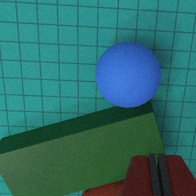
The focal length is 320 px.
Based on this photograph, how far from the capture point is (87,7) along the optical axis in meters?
0.200

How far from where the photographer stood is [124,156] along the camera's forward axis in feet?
0.708

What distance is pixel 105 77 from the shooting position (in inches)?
7.16

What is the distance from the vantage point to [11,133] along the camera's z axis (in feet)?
0.786

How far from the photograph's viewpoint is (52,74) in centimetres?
21.9

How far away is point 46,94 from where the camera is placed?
226 mm

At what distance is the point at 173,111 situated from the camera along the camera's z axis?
226 millimetres

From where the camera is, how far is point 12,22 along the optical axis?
0.677ft
